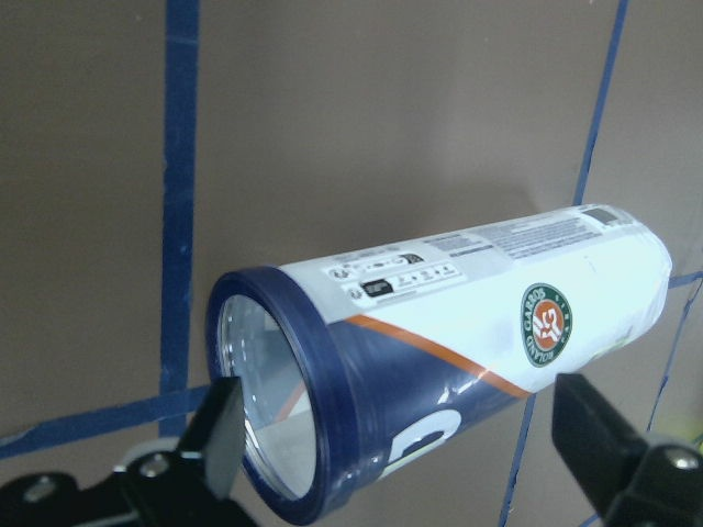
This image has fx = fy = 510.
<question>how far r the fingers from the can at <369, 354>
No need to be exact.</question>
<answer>3 centimetres</answer>
